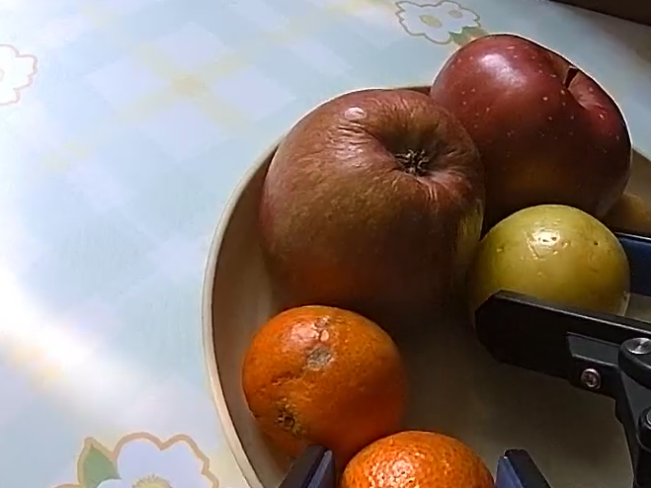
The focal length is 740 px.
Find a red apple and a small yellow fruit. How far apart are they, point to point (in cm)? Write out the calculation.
Red apple: at (372, 203), depth ≈ 17.1 cm
Small yellow fruit: at (542, 251), depth ≈ 19.4 cm
Offset in the image plane ≈ 4.5 cm
Depth offset = 19.4 - 17.1 = 2.3 cm
Distance = √(offset in the image plane² + depth offset²) = √(4.5² + 2.3²) = 5.1 cm
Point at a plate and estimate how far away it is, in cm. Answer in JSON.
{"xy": [499, 407], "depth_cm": 21.5}
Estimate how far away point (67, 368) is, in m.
0.181
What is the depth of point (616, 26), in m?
0.387
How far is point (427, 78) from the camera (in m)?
0.295
